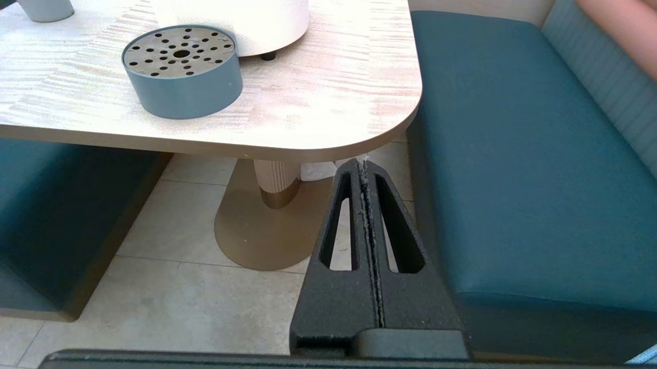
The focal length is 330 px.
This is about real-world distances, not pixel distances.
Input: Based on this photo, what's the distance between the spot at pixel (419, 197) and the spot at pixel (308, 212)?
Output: 16.6 in
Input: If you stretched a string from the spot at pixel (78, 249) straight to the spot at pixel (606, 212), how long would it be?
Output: 49.8 in
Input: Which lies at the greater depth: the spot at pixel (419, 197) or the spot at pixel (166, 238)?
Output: the spot at pixel (166, 238)
